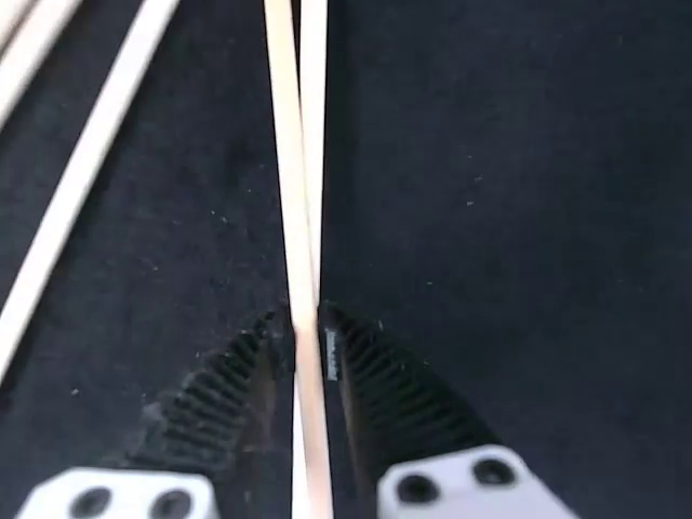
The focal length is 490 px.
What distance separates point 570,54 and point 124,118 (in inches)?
4.43

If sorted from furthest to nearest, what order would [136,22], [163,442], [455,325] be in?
[455,325], [136,22], [163,442]

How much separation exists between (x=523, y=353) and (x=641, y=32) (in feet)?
0.301

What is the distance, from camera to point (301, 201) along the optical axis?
0.127m

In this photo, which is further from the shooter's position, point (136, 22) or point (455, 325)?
point (455, 325)

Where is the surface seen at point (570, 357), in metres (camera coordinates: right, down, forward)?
(0.070, 0.032, 0.149)

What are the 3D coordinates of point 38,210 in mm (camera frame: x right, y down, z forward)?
(-76, -11, 125)

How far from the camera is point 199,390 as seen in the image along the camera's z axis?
0.097 meters

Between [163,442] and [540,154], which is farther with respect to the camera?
[540,154]

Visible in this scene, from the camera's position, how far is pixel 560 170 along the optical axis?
0.437 ft

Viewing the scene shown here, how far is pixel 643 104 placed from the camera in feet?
0.427

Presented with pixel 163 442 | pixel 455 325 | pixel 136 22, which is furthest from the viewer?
pixel 455 325

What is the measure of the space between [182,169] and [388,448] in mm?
83

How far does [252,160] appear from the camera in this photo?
0.126 m

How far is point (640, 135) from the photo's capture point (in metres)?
0.132

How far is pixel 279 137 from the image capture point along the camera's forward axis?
0.122 m

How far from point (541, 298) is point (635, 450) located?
0.216ft

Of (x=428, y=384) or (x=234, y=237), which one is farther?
(x=234, y=237)

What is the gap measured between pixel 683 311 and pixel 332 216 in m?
0.110

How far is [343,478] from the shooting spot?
0.151m

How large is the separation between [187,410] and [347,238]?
61 millimetres

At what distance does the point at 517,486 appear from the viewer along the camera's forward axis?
0.074m

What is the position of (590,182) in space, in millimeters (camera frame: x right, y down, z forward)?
(69, -19, 135)
